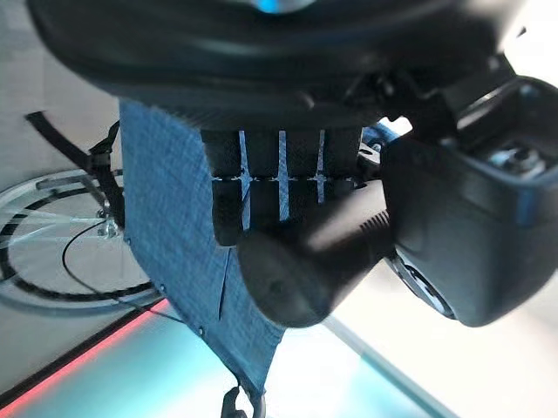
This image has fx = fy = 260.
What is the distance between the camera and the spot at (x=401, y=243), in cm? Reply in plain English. From the viewpoint of this photo, the spot at (x=401, y=243) is 9.1 cm away.
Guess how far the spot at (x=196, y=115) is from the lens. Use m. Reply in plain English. Measured from the camera, the spot at (x=196, y=115) is 0.067 m away.
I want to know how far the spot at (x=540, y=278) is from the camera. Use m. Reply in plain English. From the lens, the spot at (x=540, y=278) is about 0.066 m away.
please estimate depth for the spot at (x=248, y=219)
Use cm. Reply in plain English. From the lens, the spot at (x=248, y=219) is about 15.3 cm away.
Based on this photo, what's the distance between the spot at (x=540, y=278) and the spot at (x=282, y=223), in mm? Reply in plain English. The real-world distance between the spot at (x=540, y=278) and the spot at (x=282, y=223) is approximately 84 mm.
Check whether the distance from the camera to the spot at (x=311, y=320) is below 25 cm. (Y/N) Y
